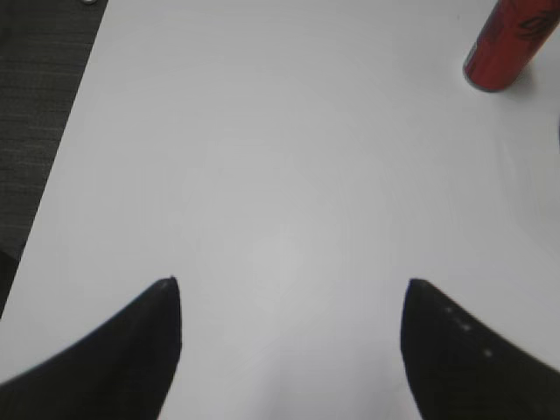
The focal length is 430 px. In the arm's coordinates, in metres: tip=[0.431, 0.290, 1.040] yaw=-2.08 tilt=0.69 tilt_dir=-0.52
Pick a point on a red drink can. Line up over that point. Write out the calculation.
Red drink can: pixel (518, 26)
Going straight down, the gripper lands at: (282, 335)
Error right in the image ≈ 0.207 m
Error up in the image ≈ 0.262 m
Image right, in the arm's axes = (cos(yaw), sin(yaw)) = (cos(-2.08), sin(-2.08)) = (-0.487, -0.873)
Image up, in the arm's axes = (-sin(yaw), cos(yaw)) = (0.873, -0.487)
Move = error right × image right + error up × image up = 0.207 × (-0.487, -0.873) + 0.262 × (0.873, -0.487) = (0.128, -0.308) m
Goal = tip + move = (0.431, 0.290) + (0.128, -0.308) = (0.559, -0.018) m
Length of the move = √(0.128² + (-0.308)²) = 0.334 m
Already lined up (within 0.02 m)? 0.334 ≥ 0.02, so no
